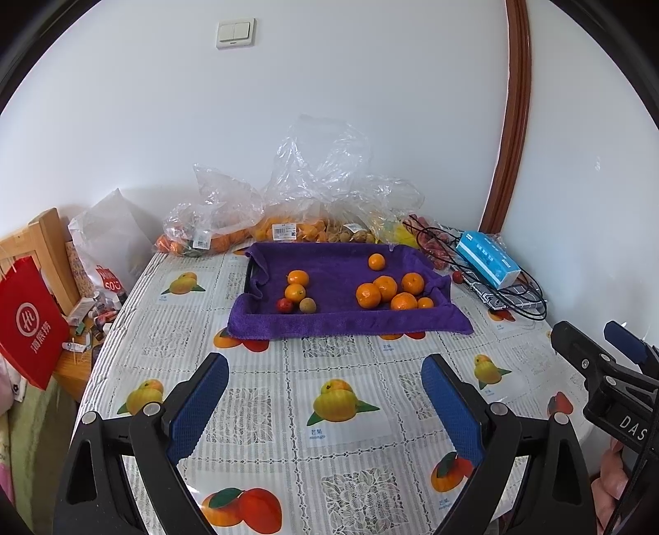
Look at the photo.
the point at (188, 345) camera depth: 316 mm
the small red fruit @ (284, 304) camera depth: 373 mm
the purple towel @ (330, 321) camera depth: 344 mm
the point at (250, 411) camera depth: 254 mm
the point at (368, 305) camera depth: 394 mm
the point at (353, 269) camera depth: 497 mm
